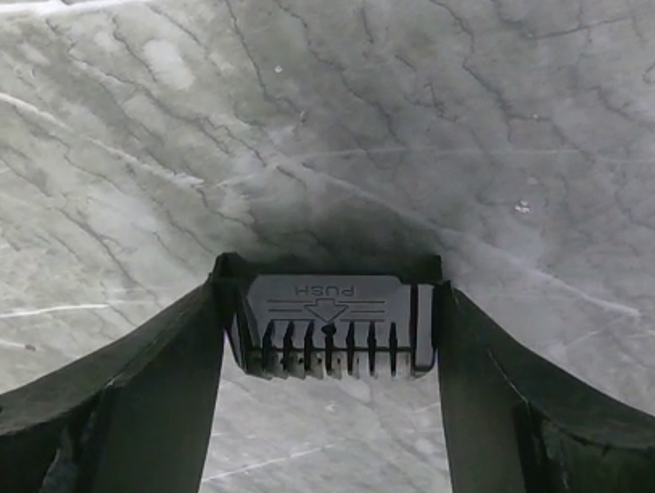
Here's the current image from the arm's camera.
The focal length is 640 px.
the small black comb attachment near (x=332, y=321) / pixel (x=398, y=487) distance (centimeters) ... 11
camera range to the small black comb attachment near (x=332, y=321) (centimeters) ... 14
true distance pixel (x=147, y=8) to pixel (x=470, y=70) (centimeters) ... 6
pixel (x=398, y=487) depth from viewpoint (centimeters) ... 22
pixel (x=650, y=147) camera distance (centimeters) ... 12
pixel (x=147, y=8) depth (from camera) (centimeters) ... 10
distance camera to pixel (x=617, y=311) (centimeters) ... 15
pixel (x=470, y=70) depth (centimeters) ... 11
